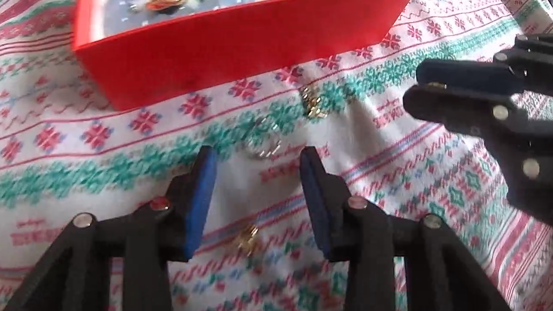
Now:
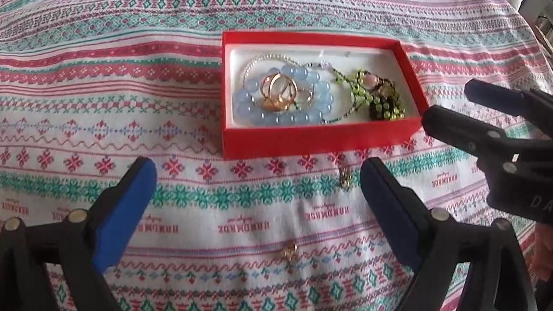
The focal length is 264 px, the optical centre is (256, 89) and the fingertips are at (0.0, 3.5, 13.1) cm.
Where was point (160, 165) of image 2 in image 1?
[32, 141]
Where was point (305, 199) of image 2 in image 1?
[252, 149]
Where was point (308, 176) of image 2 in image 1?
[248, 110]
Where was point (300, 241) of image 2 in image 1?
[261, 219]
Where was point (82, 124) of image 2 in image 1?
out of view
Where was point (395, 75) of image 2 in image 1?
out of view
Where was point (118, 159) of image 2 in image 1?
out of view
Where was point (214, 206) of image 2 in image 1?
[113, 187]
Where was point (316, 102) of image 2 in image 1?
out of view
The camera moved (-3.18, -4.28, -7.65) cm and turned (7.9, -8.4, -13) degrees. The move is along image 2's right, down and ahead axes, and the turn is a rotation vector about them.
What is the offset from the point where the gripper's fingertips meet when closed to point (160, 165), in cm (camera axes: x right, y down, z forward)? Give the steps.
Match in image 1: (32, 141)
Lens distortion: too large to triangulate
Estimated depth ≈ 18.8 cm
Right of the camera ≈ -7.4 cm
Down from the camera ≈ 5.9 cm
From the fingertips = (right, down, depth) − fingertips = (-7.4, 5.9, 18.8) − (0.0, 3.5, 13.1) = (-7.4, 2.4, 5.7) cm
Between the fingers? no
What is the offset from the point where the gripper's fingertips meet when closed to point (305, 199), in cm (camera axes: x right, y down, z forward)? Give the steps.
Match in image 1: (252, 149)
Lens distortion: too large to triangulate
Estimated depth ≈ 20.0 cm
Right of the camera ≈ 4.0 cm
Down from the camera ≈ 9.0 cm
From the fingertips = (right, down, depth) − fingertips = (4.0, 9.0, 20.0) − (0.0, 3.5, 13.1) = (4.0, 5.5, 6.9) cm
Between the fingers? no
